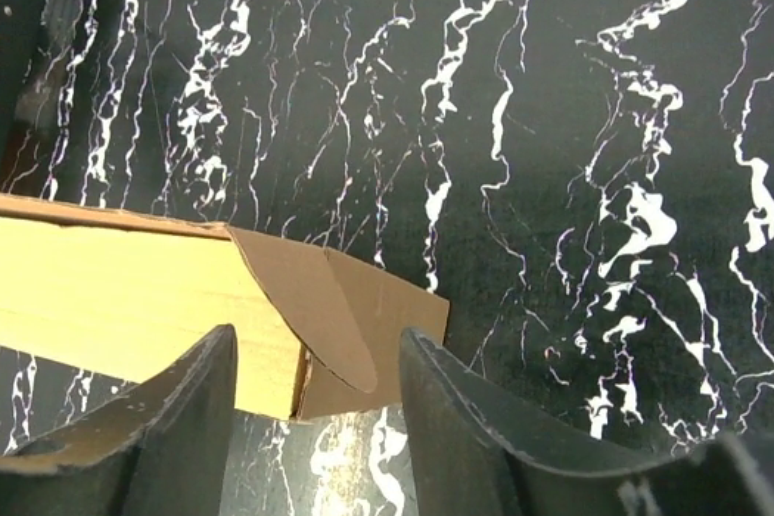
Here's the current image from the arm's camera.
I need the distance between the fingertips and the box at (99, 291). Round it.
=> Around 13 centimetres.
